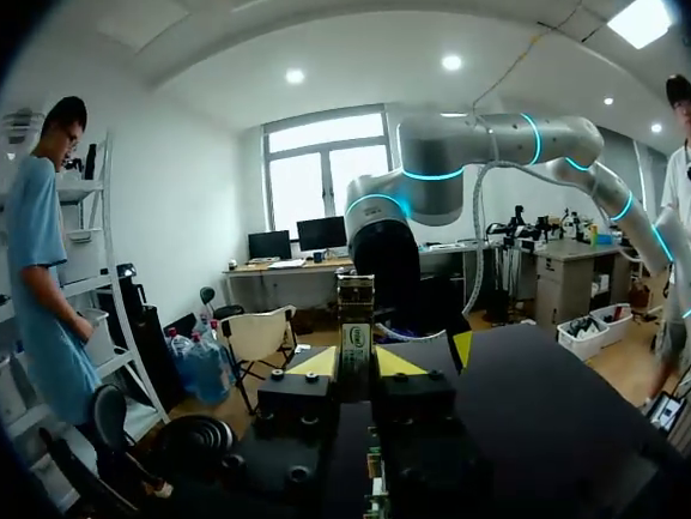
The distance from the camera to the spot at pixel column 399, row 109 is 269 centimeters.
The spot at pixel column 327, row 293 appears at a camera distance of 305 centimeters.
The distance from the camera to the spot at pixel column 420, row 109 is 264 centimeters.
